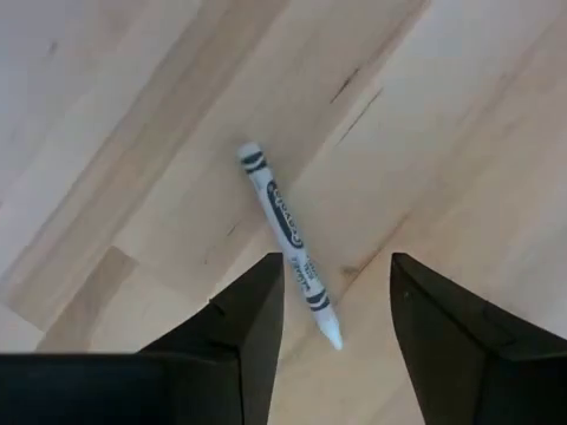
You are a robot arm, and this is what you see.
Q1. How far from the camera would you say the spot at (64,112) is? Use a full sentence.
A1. Along the camera's viewing axis, the spot at (64,112) is 15.6 centimetres out.

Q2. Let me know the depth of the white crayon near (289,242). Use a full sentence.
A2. The white crayon near (289,242) appears at a camera distance of 15.5 centimetres.

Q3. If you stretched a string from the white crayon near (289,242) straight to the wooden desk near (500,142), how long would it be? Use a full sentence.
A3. The straight-line distance between the white crayon near (289,242) and the wooden desk near (500,142) is 9.7 centimetres.

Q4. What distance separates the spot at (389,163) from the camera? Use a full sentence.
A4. The distance from the camera to the spot at (389,163) is 15.5 centimetres.

